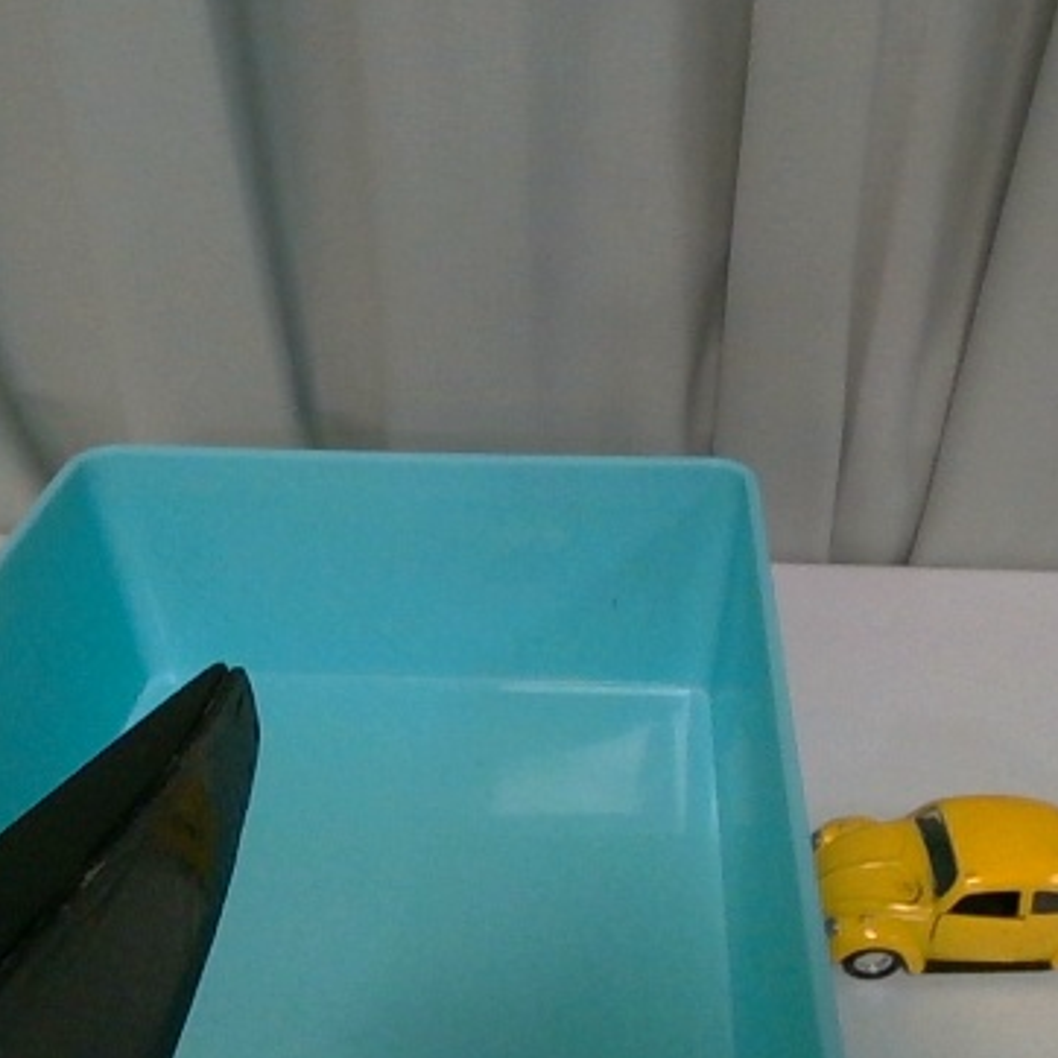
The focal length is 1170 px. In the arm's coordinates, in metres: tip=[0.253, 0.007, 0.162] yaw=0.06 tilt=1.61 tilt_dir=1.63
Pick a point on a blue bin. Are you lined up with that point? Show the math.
Blue bin: at (764, 679)
Where the gripper would land if it went straight down: below the picture
Offset right in the picture ≈ 0.040 m
Offset up in the picture ≈ 0.174 m
Picture right, in the arm's axes = (cos(yaw), sin(yaw)) = (cos(0.06), sin(0.06)) = (0.998, 0.060)
Picture up, in the arm's axes = (-sin(yaw), cos(yaw)) = (-0.060, 0.998)
Move = offset right × picture right + offset up × picture up = 0.040 × (0.998, 0.060) + 0.174 × (-0.060, 0.998) = (0.029, 0.176) m
Goal = tip + move = (0.253, 0.007) + (0.029, 0.176) = (0.282, 0.183) m
Length of the move = √(0.029² + 0.176²) = 0.178 m
Lined up (within 0.02 m)? 0.178 ≥ 0.02, so no
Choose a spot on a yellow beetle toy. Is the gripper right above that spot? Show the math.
Yellow beetle toy: at (983, 889)
Where the gripper would land if it went straight down: below the picture
Offset right in the picture ≈ 0.108 m
Offset up in the picture ≈ 0.156 m
Picture right, in the arm's axes = (cos(yaw), sin(yaw)) = (cos(0.06), sin(0.06)) = (0.998, 0.060)
Picture up, in the arm's axes = (-sin(yaw), cos(yaw)) = (-0.060, 0.998)
Move = offset right × picture right + offset up × picture up = 0.108 × (0.998, 0.060) + 0.156 × (-0.060, 0.998) = (0.098, 0.162) m
Goal = tip + move = (0.253, 0.007) + (0.098, 0.162) = (0.351, 0.169) m
Length of the move = √(0.098² + 0.162²) = 0.189 m
Lined up (within 0.02 m)? 0.189 ≥ 0.02, so no
